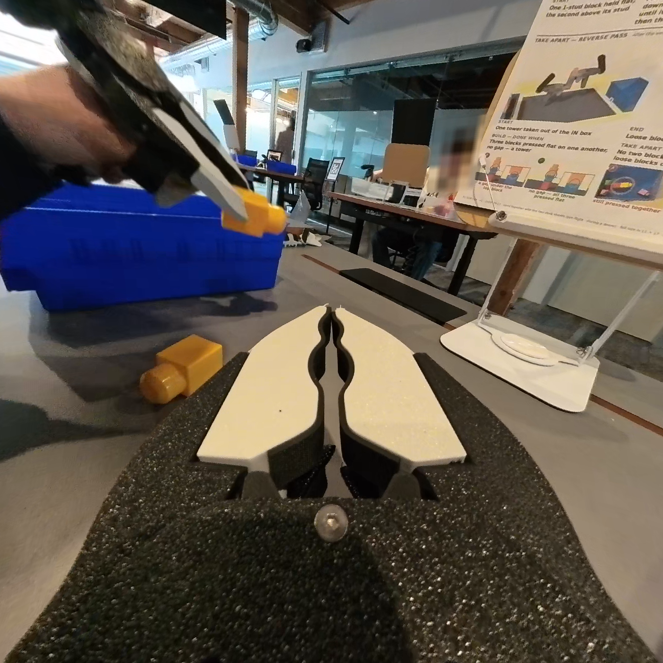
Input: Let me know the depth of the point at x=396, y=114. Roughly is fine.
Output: 178 centimeters from the camera.
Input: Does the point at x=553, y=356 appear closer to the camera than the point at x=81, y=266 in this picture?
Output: Nope.
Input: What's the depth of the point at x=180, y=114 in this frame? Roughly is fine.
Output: Roughly 22 centimeters from the viewpoint.
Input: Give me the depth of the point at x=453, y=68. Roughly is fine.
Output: Somewhere near 347 centimeters.
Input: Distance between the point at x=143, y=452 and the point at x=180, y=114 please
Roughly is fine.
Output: Close to 27 centimeters.
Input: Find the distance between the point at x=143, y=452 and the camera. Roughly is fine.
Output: It's about 6 centimeters away.
